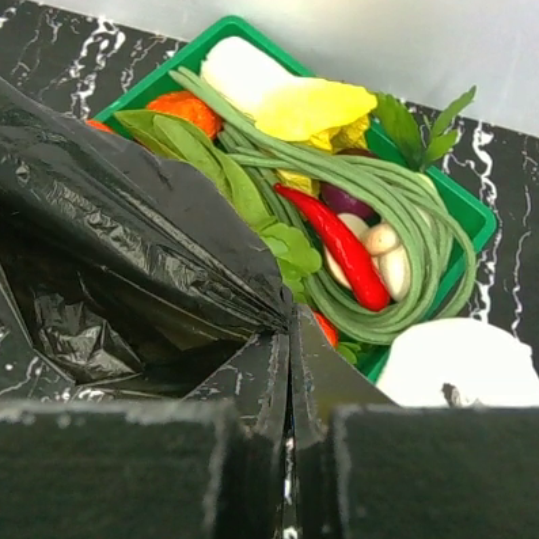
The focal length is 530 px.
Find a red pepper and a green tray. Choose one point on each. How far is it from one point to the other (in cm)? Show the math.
Red pepper: pixel (344, 246), depth ~ 49.6 cm
Green tray: pixel (474, 216), depth ~ 54.3 cm
Gap across the image ~ 14.1 cm
Depth gap = 54.3 - 49.6 = 4.7 cm
Distance = sqrt(gap across the image**2 + depth gap**2) = sqrt(14.1**2 + 4.7**2) = 14.9 cm
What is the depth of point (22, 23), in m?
0.627
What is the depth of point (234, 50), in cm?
56.6
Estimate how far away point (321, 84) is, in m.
0.525
